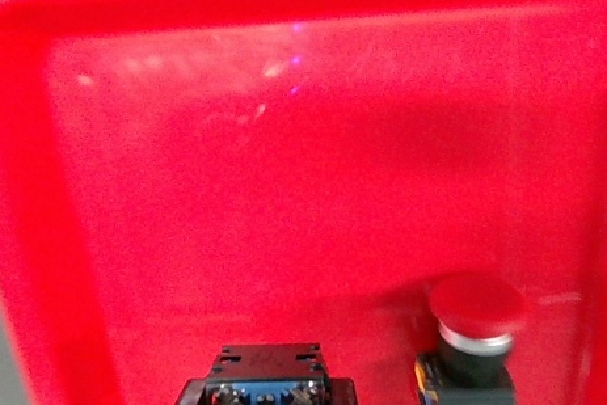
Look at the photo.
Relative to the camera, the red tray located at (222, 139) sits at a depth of 0.197 m.
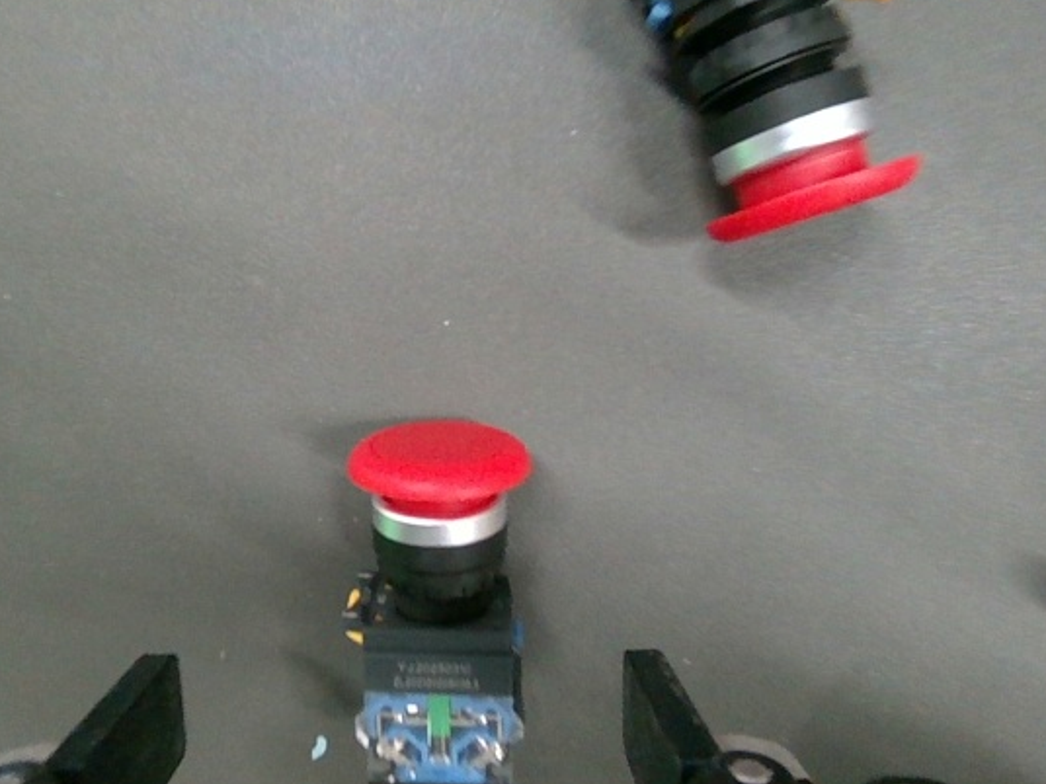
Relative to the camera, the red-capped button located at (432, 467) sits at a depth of 0.154 m.
